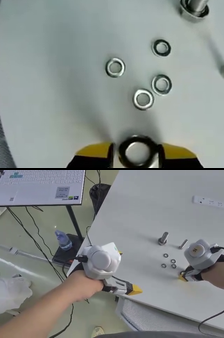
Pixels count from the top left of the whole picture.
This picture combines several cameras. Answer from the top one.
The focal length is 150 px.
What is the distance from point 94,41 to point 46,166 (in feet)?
0.477

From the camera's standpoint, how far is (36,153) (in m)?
0.134

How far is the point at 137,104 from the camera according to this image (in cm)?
13.0

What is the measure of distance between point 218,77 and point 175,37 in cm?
6.2

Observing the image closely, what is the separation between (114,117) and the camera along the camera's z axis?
13.1cm

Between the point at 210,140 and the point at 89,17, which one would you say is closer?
the point at 210,140

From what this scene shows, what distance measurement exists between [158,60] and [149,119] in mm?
56

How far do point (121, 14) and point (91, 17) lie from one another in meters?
0.035

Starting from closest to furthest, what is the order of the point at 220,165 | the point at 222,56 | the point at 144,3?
the point at 220,165, the point at 222,56, the point at 144,3

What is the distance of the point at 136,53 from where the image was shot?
0.140 meters

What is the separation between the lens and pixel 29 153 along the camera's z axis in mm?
135

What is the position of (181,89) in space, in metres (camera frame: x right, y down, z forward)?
(0.065, 0.006, 0.127)

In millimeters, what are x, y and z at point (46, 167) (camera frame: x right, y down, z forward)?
(-73, 89, 130)

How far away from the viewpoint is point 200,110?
121 mm

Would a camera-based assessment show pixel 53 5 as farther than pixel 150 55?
Yes

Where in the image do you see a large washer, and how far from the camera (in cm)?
[138,153], 12.1 cm

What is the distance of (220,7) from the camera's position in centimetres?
13.9

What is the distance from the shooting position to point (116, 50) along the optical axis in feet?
0.472
